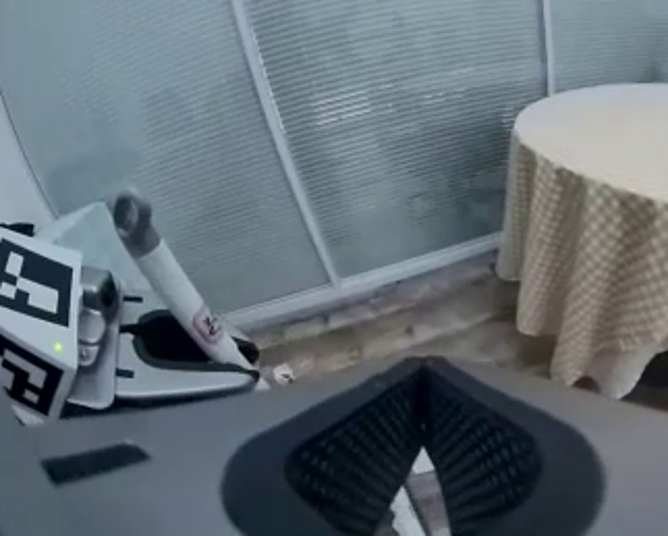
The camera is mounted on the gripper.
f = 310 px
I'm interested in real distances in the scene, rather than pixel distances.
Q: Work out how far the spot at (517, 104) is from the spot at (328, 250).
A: 101.1 cm
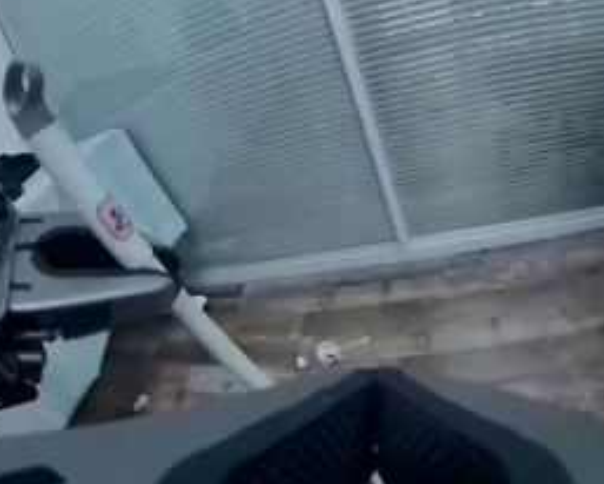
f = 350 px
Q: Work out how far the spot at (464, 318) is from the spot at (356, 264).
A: 45.7 cm
